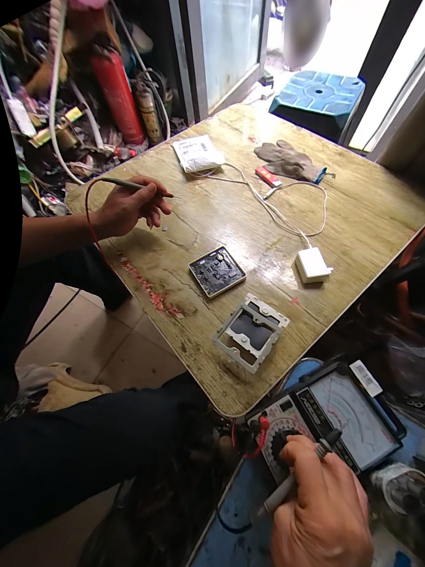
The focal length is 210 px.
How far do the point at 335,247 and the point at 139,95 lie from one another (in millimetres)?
1346

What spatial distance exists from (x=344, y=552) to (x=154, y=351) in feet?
2.461

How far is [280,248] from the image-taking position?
17.35 inches

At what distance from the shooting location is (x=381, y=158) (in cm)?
55.0

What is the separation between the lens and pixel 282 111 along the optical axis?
692mm

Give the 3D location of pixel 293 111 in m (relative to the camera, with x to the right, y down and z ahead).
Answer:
(0.258, -0.546, 0.663)

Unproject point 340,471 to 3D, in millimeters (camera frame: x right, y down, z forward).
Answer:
(137, 200, 222)

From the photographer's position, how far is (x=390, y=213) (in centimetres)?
47.4

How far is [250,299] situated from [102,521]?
34.68 inches

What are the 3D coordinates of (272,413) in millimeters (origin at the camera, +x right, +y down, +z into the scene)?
(83, 180, 290)

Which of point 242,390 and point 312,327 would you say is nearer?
point 242,390

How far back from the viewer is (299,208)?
487 millimetres

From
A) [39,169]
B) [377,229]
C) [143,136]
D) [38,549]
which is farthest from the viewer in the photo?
[143,136]

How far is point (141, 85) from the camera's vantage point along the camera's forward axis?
1081 mm

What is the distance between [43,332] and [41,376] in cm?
44.9

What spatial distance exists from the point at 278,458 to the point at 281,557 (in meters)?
0.090

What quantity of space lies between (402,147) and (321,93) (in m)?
0.393

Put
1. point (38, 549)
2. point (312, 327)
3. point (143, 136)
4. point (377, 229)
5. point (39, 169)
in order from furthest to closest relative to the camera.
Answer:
point (143, 136)
point (39, 169)
point (38, 549)
point (377, 229)
point (312, 327)

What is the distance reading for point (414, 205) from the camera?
0.482 m

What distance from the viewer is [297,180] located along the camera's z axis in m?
0.527

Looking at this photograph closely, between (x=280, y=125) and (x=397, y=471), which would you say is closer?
(x=397, y=471)

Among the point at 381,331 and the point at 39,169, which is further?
the point at 39,169

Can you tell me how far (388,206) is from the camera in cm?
48.5
